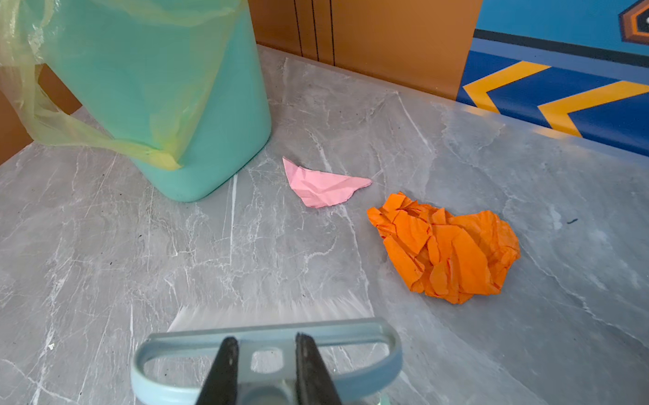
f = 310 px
Input: Estimate how far from the lens the brush located at 267,338 is. Tell me briefly.
Output: The camera is 3.6in from the brush located at 267,338.
Input: Give me the range from the camera to the orange wad located at 448,257. Tell me briefly.
Output: It's roughly 12.0in from the lens.
Input: What's the z-distance of the pink scrap located at 323,187 from the camera? Tell me briefly.
Output: Roughly 14.9in.
Input: If I drew a straight line from the pink scrap located at 323,187 to pixel 253,332, how long would it be? Tell me briefly.
Output: I'd say 11.4in.
Input: Which is closer to where the photo was taken from, pixel 192,280 or pixel 584,97? Tell me briefly.
Output: Pixel 192,280 sits closer.
Input: depth check: pixel 84,5 vs pixel 299,345, which is farther
Tell me briefly.
Output: Looks like pixel 84,5.
Input: Camera-to-pixel 118,203 range? Tell me briefly.
Output: The camera is 15.5in from pixel 118,203.
Input: quick q: pixel 629,167 under 6in from the cam? Reply YES or NO.
Output: NO
